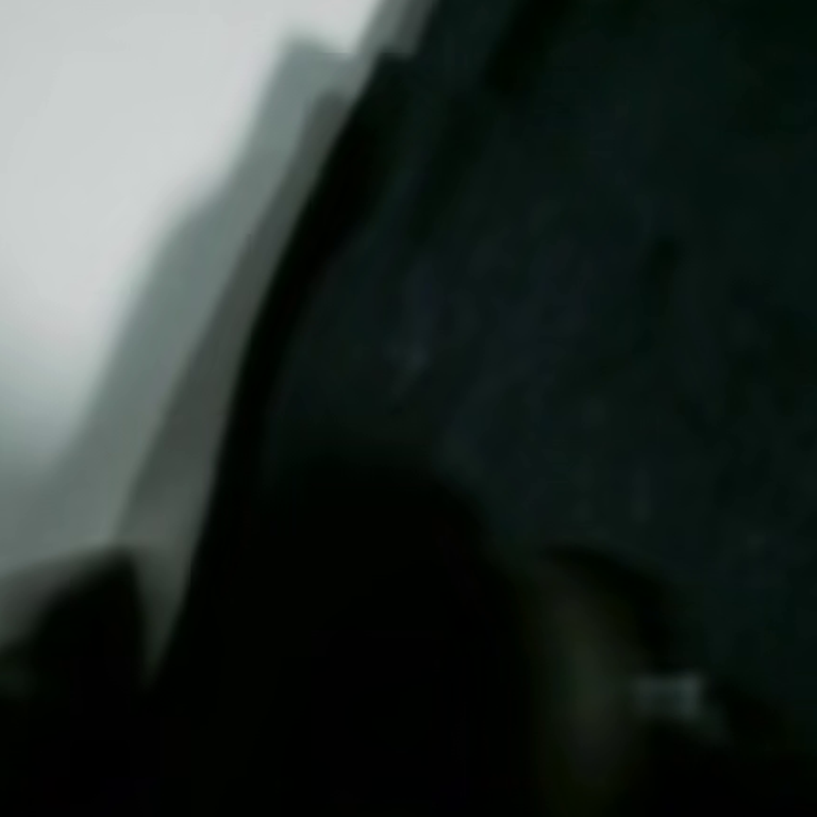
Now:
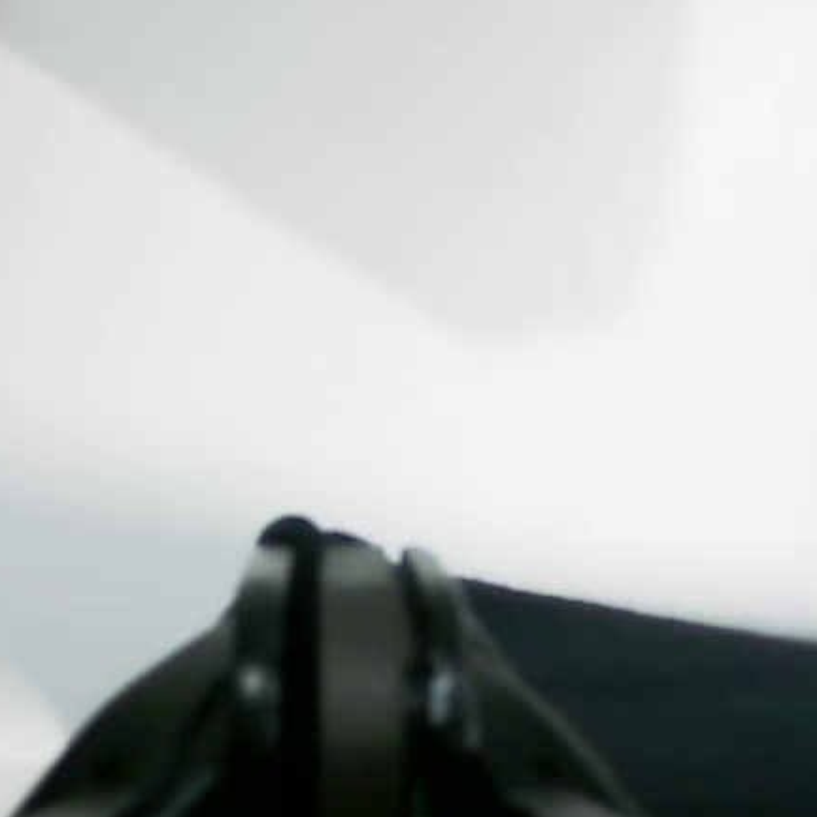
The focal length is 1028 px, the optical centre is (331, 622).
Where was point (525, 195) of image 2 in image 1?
out of view
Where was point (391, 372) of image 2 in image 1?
out of view
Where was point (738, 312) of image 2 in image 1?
out of view
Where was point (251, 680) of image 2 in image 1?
on the gripper
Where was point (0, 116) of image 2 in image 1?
out of view
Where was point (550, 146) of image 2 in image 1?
out of view
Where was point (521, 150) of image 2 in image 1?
out of view
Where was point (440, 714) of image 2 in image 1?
on the gripper
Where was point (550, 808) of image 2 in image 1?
on the gripper
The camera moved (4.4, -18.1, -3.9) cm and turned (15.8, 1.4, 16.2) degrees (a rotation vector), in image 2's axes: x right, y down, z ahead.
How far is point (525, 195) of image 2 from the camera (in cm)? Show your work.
In image 1: out of view, so can't triangulate
Depth ≈ 25.6 cm
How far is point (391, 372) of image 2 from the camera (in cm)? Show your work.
In image 1: out of view, so can't triangulate
Depth ≈ 23.9 cm
